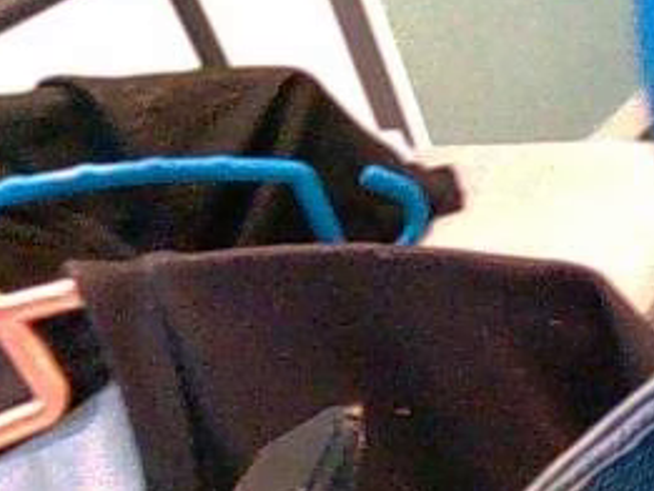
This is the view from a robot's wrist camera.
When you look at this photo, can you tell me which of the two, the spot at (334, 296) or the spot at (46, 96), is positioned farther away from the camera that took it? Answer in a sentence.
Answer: Between the spot at (334, 296) and the spot at (46, 96), the object deeper in the scene is the spot at (46, 96).
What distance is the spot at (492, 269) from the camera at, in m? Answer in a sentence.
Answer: Seen from the camera, the spot at (492, 269) lies at a depth of 0.270 meters.
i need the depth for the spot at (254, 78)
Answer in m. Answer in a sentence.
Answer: The range from the camera to the spot at (254, 78) is 0.362 meters.
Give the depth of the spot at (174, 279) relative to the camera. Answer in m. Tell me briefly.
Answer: The depth of the spot at (174, 279) is 0.257 meters.
